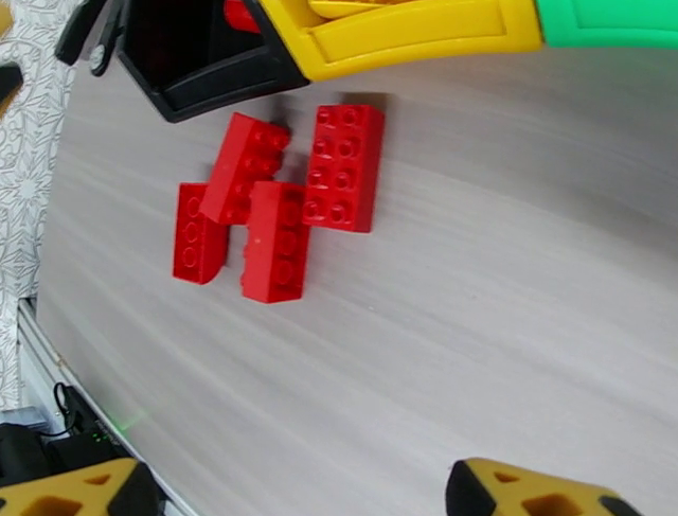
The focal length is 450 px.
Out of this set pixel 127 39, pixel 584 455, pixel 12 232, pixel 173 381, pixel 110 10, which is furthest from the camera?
pixel 12 232

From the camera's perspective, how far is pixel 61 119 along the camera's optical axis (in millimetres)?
515

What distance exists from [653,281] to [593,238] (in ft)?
0.116

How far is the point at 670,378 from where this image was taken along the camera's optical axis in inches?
5.93

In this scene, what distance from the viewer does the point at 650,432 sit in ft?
0.503

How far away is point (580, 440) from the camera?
0.569 ft

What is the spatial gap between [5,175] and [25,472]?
0.405 metres

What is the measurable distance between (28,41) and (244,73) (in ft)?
1.468

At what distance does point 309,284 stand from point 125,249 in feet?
0.660

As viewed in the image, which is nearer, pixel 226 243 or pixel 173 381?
pixel 226 243

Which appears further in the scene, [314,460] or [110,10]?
[110,10]

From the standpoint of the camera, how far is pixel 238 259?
0.285 m

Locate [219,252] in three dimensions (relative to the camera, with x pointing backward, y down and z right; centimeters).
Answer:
(-27.9, -0.4, -7.6)

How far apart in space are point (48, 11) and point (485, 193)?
0.591 metres

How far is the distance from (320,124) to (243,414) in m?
0.194

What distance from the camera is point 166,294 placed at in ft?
1.076

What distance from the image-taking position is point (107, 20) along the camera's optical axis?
36.6cm

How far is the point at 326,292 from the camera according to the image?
24.9 centimetres

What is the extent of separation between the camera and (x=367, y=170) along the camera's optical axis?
0.723ft

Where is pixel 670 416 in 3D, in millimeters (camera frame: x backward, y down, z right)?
(-148, 71, 155)

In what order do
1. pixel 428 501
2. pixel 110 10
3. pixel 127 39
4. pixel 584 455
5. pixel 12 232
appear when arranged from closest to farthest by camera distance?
pixel 584 455
pixel 428 501
pixel 127 39
pixel 110 10
pixel 12 232

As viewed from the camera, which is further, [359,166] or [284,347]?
[284,347]

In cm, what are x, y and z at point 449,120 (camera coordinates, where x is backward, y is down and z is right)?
(-20.9, -6.8, 5.5)
